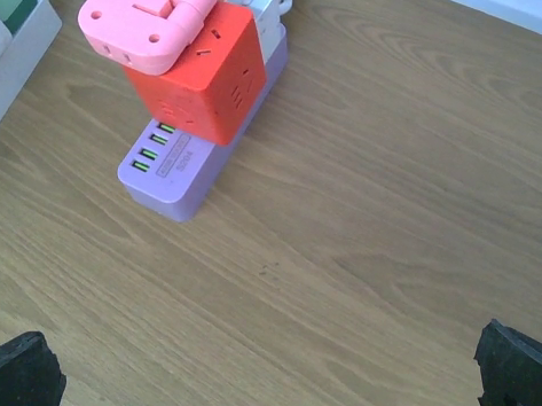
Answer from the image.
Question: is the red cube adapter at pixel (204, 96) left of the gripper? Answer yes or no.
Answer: yes

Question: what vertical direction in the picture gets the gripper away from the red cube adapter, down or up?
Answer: down

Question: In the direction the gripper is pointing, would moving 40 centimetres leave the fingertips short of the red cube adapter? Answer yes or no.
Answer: no

